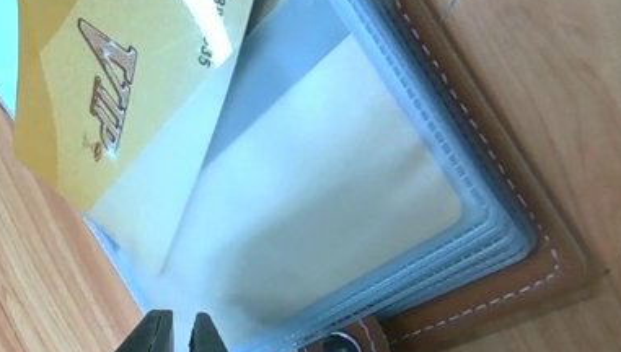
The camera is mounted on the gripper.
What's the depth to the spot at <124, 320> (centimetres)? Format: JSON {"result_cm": 20}
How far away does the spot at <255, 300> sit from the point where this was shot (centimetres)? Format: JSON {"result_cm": 14}
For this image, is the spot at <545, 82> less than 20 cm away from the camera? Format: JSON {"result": true}
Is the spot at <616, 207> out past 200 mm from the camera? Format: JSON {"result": false}
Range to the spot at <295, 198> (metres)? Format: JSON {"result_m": 0.13}
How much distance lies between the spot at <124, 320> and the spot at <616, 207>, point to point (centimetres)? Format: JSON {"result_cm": 13}
